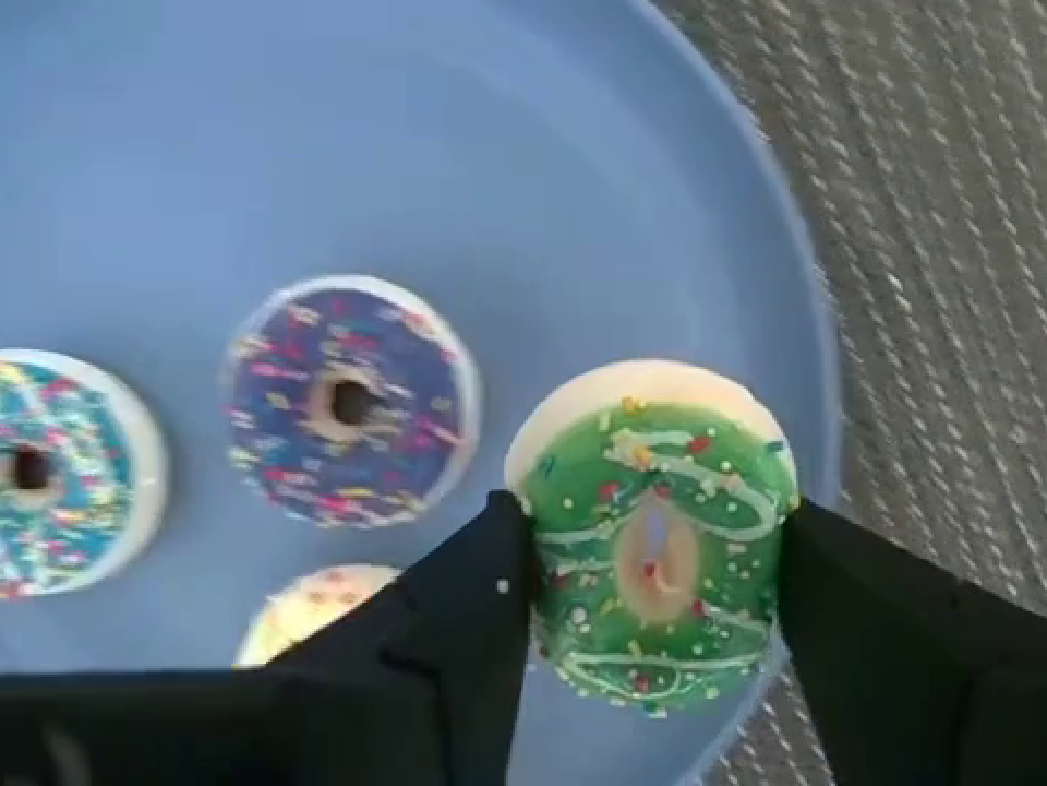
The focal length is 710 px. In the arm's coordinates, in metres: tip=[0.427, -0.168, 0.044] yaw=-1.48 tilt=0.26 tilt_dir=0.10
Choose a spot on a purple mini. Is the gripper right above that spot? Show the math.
Purple mini: at (347, 405)
Going straight down, the gripper lands at: (655, 524)
Error right in the picture ≈ -0.053 m
Error up in the picture ≈ 0.016 m
Picture right, in the arm's axes = (cos(yaw), sin(yaw)) = (cos(-1.48), sin(-1.48)) = (0.091, -0.996)
Picture up, in the arm's axes = (-sin(yaw), cos(yaw)) = (0.996, 0.091)
Move = error right · picture right + error up · picture up = -0.053 · (0.091, -0.996) + 0.016 · (0.996, 0.091) = (0.011, 0.054) m
Target = tip + move = (0.427, -0.168) + (0.011, 0.054) = (0.438, -0.114) m
Distance to move = √(0.011² + 0.054²) = 0.055 m
Lined up (within 0.02 m)? 0.055 ≥ 0.02, so no
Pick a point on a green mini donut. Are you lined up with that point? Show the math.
Green mini donut: at (655, 536)
Going straight down, the gripper lands at: (655, 524)
Error right in the picture ≈ -0.001 m
Error up in the picture ≈ 0.002 m
Picture right, in the arm's axes = (cos(yaw), sin(yaw)) = (cos(-1.48), sin(-1.48)) = (0.091, -0.996)
Picture up, in the arm's axes = (-sin(yaw), cos(yaw)) = (0.996, 0.091)
Move = error right · picture right + error up · picture up = -0.001 · (0.091, -0.996) + 0.002 · (0.996, 0.091) = (0.002, 0.001) m
Target = tip + move = (0.427, -0.168) + (0.002, 0.001) = (0.429, -0.167) m
Distance to move = √(0.002² + 0.001²) = 0.002 m
Lined up (within 0.02 m)? 0.002 < 0.02, so yes
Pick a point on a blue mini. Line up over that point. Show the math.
Blue mini: at (16, 472)
Going straight down, the gripper lands at: (655, 524)
Error right in the picture ≈ -0.116 m
Error up in the picture ≈ 0.003 m
Picture right, in the arm's axes = (cos(yaw), sin(yaw)) = (cos(-1.48), sin(-1.48)) = (0.091, -0.996)
Picture up, in the arm's axes = (-sin(yaw), cos(yaw)) = (0.996, 0.091)
Move = error right · picture right + error up · picture up = -0.116 · (0.091, -0.996) + 0.003 · (0.996, 0.091) = (-0.008, 0.116) m
Target = tip + move = (0.427, -0.168) + (-0.008, 0.116) = (0.419, -0.052) m
Distance to move = √((-0.008)² + 0.116²) = 0.116 m
Already lined up (within 0.02 m)? 0.116 ≥ 0.02, so no
